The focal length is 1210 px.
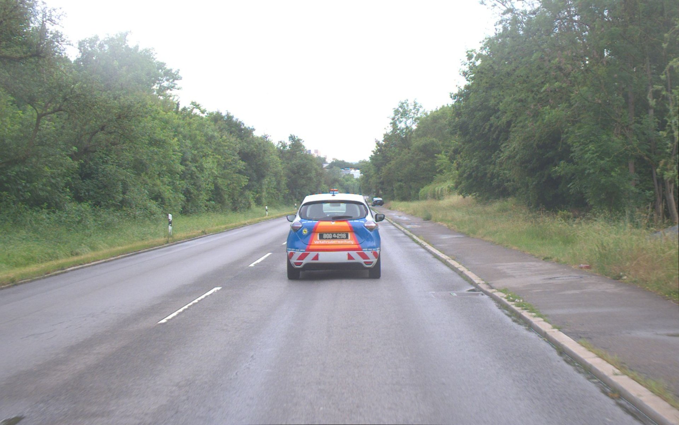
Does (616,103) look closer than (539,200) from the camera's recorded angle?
Yes

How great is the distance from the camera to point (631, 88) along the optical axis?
42338mm

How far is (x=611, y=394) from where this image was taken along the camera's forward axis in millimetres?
9308

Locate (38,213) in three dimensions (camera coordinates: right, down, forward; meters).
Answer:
(-10.29, 0.18, 41.68)

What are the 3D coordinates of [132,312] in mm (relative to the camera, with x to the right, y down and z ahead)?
(-2734, 1373, 16147)

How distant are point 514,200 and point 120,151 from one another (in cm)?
2017

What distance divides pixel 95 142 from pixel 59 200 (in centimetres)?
467

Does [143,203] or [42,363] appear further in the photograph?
[143,203]

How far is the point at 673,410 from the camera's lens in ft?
26.7

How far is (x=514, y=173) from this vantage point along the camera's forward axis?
60.6 meters

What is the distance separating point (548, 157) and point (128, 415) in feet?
146

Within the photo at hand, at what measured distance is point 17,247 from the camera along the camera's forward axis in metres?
34.1

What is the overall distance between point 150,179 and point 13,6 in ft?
69.1

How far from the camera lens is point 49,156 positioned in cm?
4183

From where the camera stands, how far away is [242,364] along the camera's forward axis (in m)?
10.8

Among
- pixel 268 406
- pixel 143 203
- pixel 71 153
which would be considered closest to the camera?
pixel 268 406

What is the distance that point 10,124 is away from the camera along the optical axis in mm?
43733

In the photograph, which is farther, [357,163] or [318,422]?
[357,163]

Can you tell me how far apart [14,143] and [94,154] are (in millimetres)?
10667

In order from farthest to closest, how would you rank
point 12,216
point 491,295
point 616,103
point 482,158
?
point 482,158, point 12,216, point 616,103, point 491,295

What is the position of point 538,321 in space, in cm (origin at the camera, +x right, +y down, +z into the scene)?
(230, 129, 1389)

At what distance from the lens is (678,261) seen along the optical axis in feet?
53.8

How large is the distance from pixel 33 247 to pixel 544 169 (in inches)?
1004
